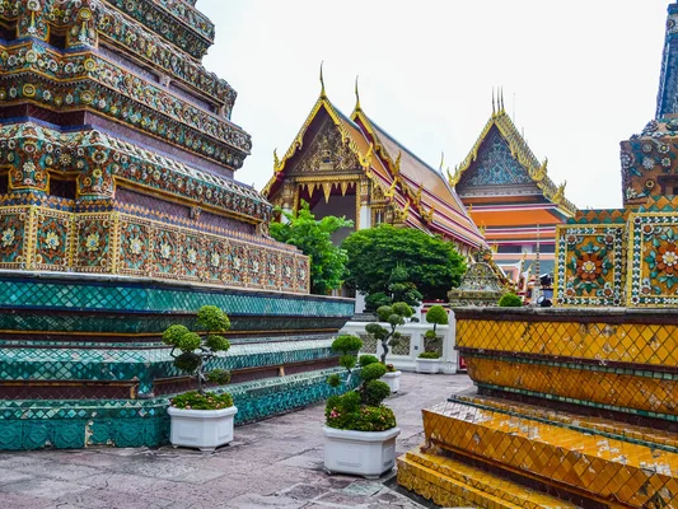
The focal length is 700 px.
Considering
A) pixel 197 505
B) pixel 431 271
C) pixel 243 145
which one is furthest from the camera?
pixel 431 271

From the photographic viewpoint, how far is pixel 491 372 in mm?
4205

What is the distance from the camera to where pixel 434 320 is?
13.8m

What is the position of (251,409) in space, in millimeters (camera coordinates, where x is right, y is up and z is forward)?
(-854, -1504, 6866)

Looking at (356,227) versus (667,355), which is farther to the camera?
(356,227)

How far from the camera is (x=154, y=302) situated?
5.66 metres

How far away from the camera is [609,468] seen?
2.83m

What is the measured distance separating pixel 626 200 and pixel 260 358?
4252 millimetres

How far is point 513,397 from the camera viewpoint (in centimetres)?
404

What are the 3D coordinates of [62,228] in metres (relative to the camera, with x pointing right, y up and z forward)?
(-2.39, 0.23, 6.13)

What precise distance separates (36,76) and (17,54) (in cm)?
28

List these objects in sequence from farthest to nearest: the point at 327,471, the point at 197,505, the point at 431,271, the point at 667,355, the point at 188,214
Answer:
the point at 431,271 → the point at 188,214 → the point at 327,471 → the point at 197,505 → the point at 667,355

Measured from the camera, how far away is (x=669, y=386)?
301cm

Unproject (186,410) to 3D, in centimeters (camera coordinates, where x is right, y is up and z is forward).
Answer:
(-117, -119, 540)

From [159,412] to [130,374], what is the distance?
0.38 meters

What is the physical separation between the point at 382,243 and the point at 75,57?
13.5 meters

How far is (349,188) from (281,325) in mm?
16781

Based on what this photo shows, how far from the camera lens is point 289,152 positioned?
24.5 m

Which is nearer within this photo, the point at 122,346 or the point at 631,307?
the point at 631,307

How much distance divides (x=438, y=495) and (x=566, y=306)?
4.24 ft

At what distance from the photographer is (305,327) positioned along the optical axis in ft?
29.6

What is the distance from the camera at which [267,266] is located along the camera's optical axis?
340 inches

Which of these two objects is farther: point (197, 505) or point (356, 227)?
point (356, 227)
